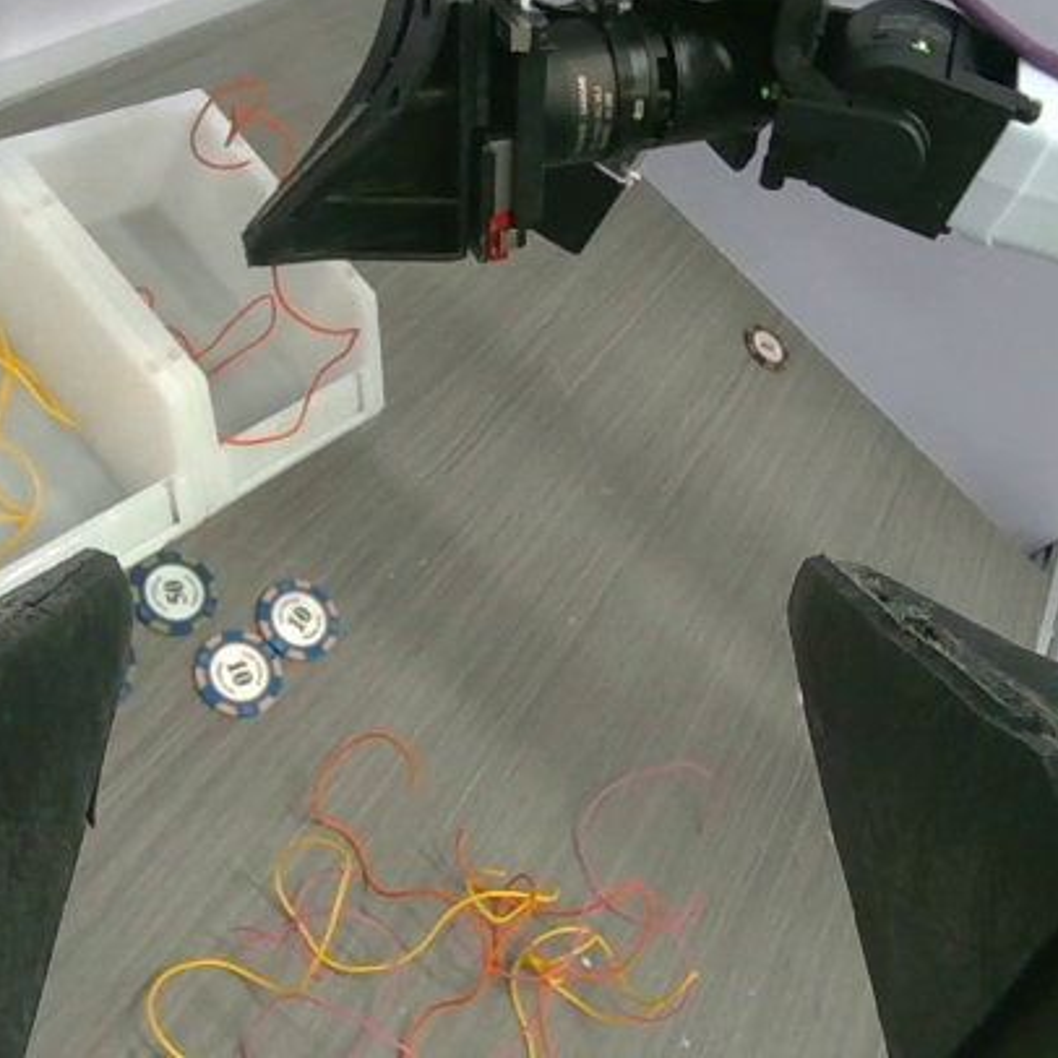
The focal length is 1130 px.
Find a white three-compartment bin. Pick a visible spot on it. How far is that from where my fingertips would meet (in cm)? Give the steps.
Where the fingertips would meet: at (473, 574), depth: about 14.9 cm
White three-compartment bin: at (162, 204), depth: about 60.4 cm
Ahead = object depth - fingertip depth = 60.4 - 14.9 = 45.5 cm
Right of the fingertips: about -17.7 cm
Down from the fingertips: about -14.2 cm
Straight-line distance = sqrt(ahead^2 + right^2 + down^2) = sqrt(45.5^2 + (-17.7)^2 + (-14.2)^2) = 50.8 cm
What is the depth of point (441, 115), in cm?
39.1
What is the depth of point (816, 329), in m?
0.91
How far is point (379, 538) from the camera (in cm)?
58.1
